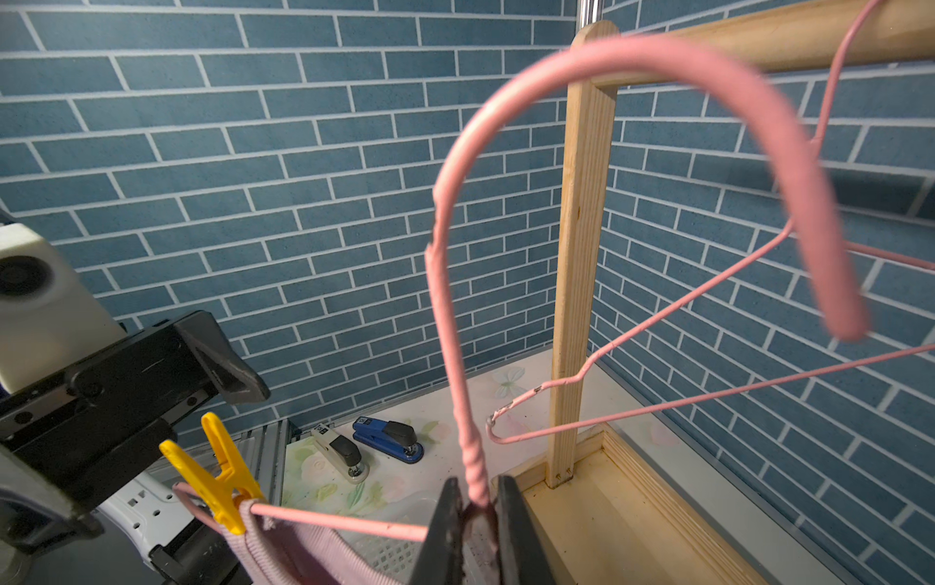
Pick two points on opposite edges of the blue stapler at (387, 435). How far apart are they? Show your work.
Physical span: about 14.8 cm
Edges: (355, 421), (424, 451)
Span in the image = sqrt((424 - 355)^2 + (451 - 421)^2) = 75 px
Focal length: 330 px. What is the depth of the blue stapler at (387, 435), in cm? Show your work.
Distance = focal length * physical span / span in the image = 330 * 14.8 / 75 = 65.1 cm
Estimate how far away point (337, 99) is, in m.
0.526
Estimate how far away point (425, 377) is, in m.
0.829
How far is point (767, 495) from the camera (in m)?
0.545
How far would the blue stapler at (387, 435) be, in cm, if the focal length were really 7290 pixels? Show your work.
Distance = focal length * physical span / span in the image = 7290 * 14.8 / 75 = 1438.6 cm
